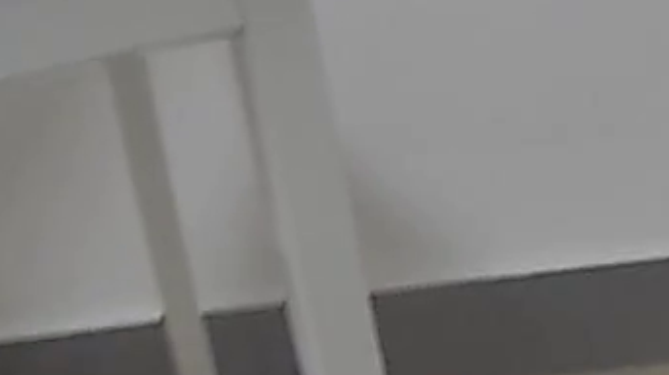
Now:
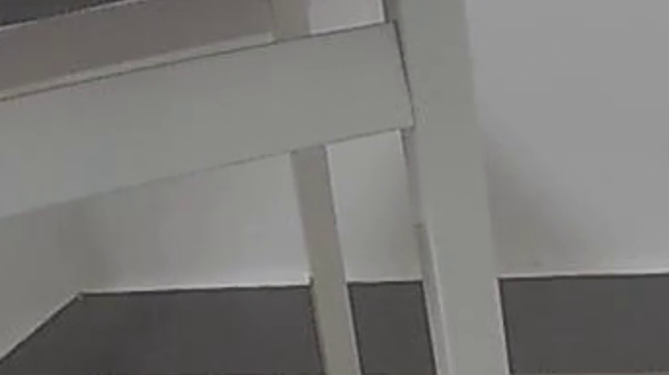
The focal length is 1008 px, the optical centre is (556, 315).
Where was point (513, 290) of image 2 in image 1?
[384, 302]
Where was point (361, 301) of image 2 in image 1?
[219, 332]
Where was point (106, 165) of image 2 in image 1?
out of view
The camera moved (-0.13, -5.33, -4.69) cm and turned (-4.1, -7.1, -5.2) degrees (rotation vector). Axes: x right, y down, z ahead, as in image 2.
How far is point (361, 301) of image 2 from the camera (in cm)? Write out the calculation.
Match in image 1: (219, 332)
Lens distortion: too large to triangulate
Estimated depth ~ 88.6 cm
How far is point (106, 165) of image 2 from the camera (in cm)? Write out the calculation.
Match in image 1: out of view, so can't triangulate
Estimated depth ~ 32.5 cm
